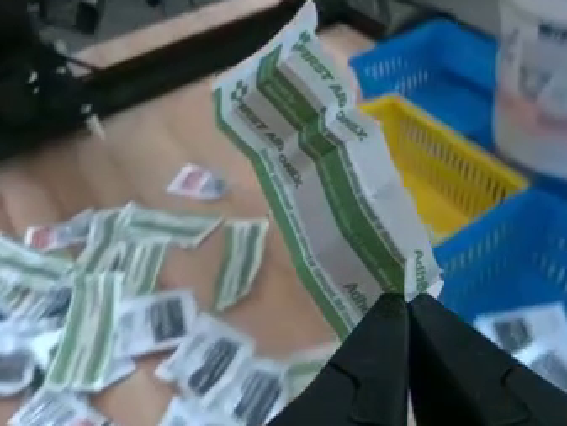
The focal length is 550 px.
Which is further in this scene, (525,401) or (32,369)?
(32,369)

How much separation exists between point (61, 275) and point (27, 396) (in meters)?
0.098

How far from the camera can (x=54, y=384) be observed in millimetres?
353

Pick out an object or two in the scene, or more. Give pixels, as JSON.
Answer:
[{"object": "strip", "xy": [379, 287]}]

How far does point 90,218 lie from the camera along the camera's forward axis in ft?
1.547

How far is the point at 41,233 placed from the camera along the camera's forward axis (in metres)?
0.472

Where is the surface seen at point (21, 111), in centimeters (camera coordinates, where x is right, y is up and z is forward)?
(-24.4, 9.5, 55.2)

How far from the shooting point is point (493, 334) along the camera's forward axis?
31.2 cm

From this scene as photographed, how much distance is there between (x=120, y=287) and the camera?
1.322 ft

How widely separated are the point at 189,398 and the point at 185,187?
203 millimetres

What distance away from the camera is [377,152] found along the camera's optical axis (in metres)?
0.128

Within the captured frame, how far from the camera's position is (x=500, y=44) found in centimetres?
30.9

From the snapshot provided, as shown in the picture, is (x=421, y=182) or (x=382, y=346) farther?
(x=421, y=182)

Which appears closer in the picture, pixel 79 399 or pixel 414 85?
pixel 79 399

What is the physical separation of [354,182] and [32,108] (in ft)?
1.664

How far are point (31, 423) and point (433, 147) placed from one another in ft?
1.040

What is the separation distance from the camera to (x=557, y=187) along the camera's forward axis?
31.8 cm

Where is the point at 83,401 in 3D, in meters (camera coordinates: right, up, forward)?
(-0.118, -0.113, 0.342)
